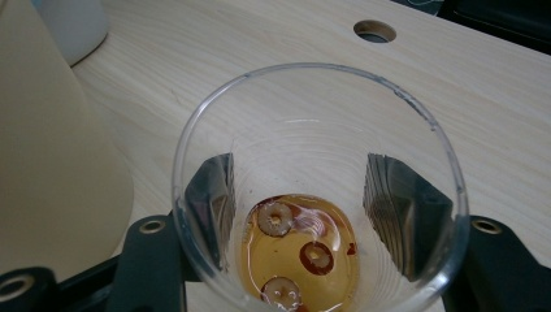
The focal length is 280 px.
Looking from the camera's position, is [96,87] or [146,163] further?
[96,87]

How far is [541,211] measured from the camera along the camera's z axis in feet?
0.653

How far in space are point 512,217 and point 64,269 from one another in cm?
27.5

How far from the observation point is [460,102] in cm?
26.3

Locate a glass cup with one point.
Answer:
[319, 189]

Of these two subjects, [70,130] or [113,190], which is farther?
[113,190]

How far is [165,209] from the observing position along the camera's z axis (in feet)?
0.623

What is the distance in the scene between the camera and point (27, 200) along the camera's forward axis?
0.113 m

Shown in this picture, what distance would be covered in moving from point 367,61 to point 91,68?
0.276m

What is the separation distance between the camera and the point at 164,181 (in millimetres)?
203

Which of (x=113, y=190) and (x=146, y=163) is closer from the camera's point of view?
(x=113, y=190)

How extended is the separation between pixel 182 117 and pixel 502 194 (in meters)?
0.255

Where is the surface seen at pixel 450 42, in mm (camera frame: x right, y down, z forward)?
(201, -130, 322)

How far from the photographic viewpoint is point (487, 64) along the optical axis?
30.0 cm

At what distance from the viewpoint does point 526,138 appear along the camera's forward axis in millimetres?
239

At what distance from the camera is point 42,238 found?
0.411ft

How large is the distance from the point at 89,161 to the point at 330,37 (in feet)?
0.895

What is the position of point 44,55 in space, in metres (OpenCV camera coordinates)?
(-0.094, -0.041, 0.115)
